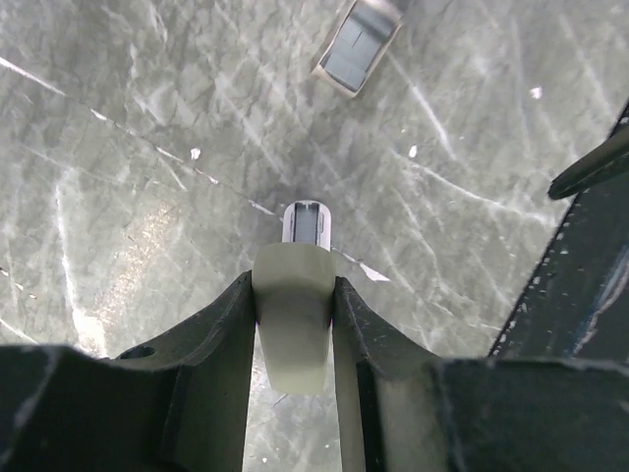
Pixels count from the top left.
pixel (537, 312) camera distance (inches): 12
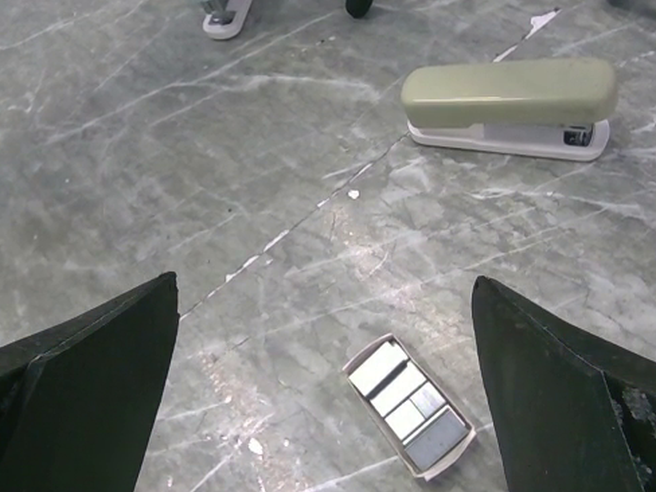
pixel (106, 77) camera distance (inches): 16
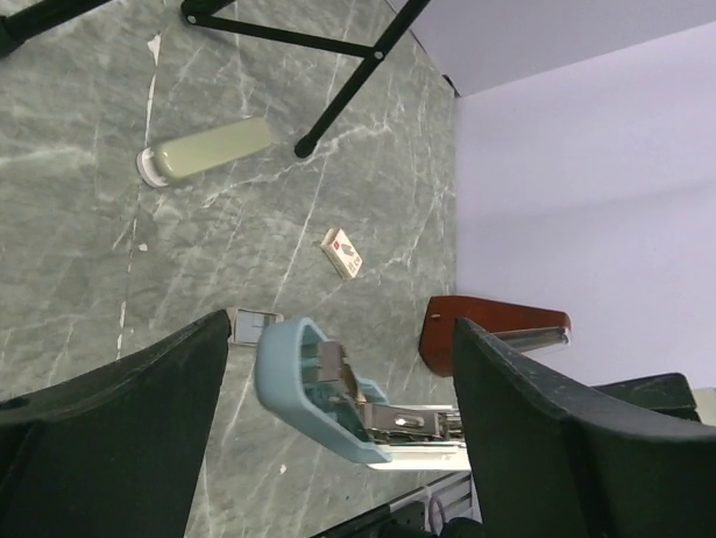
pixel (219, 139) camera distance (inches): 14
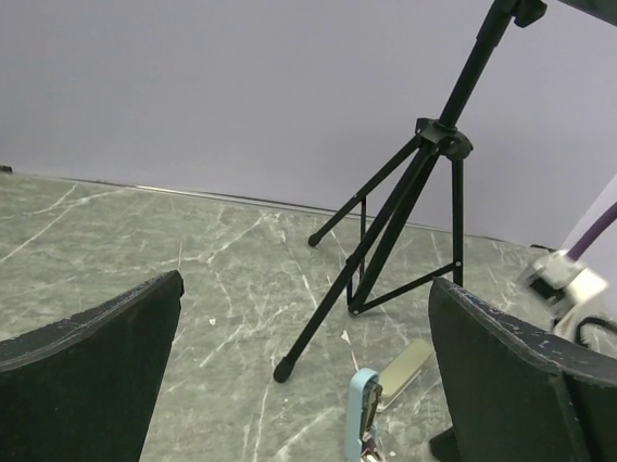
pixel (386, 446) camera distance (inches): 18
